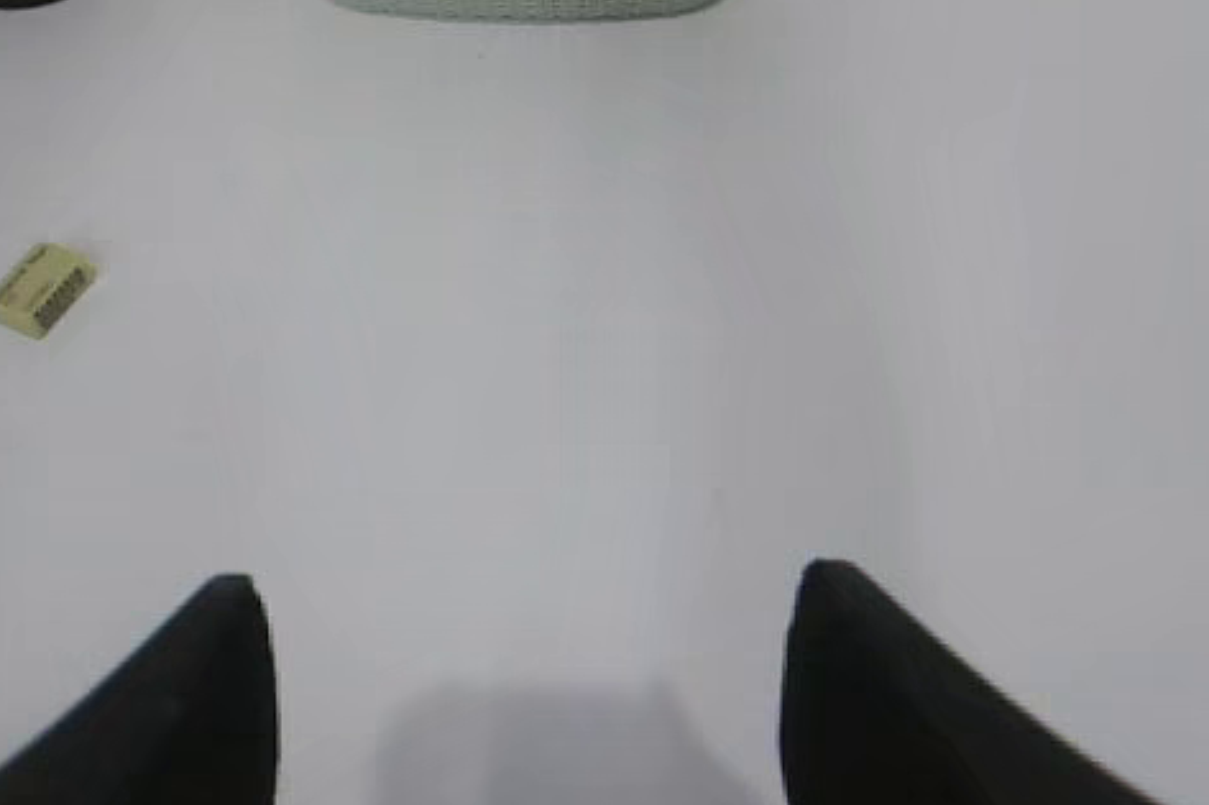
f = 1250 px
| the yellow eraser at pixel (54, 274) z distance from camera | 17in |
